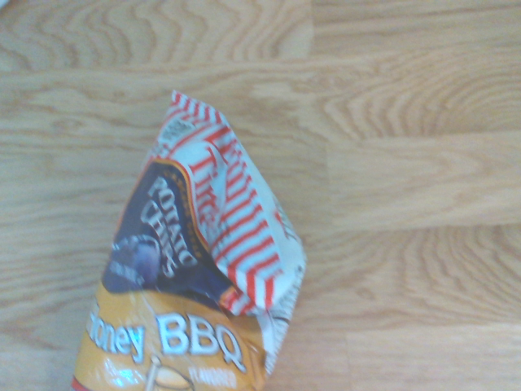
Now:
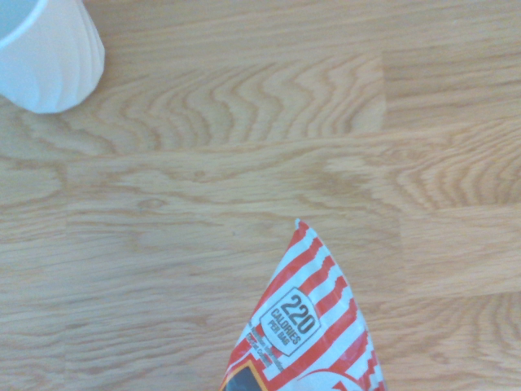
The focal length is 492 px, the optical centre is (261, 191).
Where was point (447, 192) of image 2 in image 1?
[374, 122]
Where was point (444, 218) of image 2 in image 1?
[369, 149]
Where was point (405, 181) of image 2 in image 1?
[332, 110]
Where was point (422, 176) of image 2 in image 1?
[349, 105]
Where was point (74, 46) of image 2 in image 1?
out of view
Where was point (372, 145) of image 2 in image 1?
[302, 72]
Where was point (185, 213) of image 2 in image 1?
[102, 137]
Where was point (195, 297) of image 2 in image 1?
[112, 224]
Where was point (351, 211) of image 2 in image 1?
[277, 139]
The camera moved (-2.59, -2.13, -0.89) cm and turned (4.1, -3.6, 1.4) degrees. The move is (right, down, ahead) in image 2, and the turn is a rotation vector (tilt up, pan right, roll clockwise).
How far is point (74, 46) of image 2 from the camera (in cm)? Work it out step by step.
In image 1: out of view, so can't triangulate
Depth ≈ 26.7 cm
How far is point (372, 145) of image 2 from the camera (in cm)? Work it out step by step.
In image 1: (302, 72)
Lens distortion: small
Without the rotation = (302, 72) rotated by (-4.1, 3.6, -1.4) degrees = (330, 107)
Disparity in x = 330 − 372 = -42 px
Pixels from centre = 330 − 261 = 69 px
Depth = (focal length × move right − pixels from centre × move ahead) / disparity = (492 × (-2.59) − 69 × (-0.89)) / (-42) = (-1274.28 − (-61.41)) / (-42) = -1212.87 / (-42) = 28.9 cm
